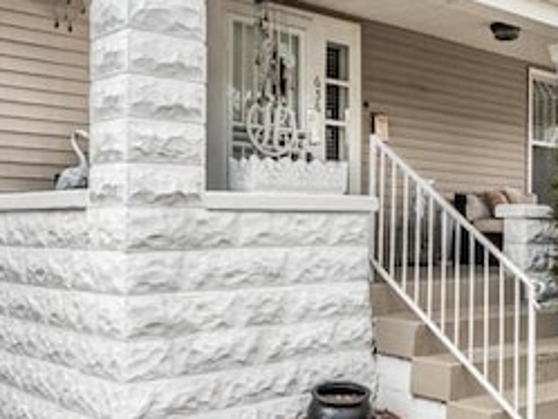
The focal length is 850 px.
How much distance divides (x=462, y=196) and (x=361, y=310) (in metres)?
3.50

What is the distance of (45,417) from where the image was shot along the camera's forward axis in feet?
13.9

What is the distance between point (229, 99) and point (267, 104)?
333 mm

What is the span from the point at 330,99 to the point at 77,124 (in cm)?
228

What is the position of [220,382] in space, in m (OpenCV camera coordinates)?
(-0.27, 0.79, 4.04)

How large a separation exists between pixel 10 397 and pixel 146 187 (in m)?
1.56

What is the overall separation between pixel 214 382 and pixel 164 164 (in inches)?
40.5

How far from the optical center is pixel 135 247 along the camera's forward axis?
372cm

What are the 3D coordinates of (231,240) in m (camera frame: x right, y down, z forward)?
(-0.23, 0.14, 4.11)

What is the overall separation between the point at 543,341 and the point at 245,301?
213 centimetres

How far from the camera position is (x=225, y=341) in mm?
4056

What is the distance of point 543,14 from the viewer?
581cm

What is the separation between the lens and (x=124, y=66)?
147 inches

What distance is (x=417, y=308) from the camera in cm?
456

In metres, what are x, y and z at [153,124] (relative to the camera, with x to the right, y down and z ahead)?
(-0.56, -0.39, 3.81)

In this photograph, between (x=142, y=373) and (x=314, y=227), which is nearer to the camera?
(x=142, y=373)

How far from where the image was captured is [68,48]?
512 centimetres

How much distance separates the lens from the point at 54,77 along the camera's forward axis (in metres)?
5.08

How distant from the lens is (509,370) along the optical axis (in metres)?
4.74
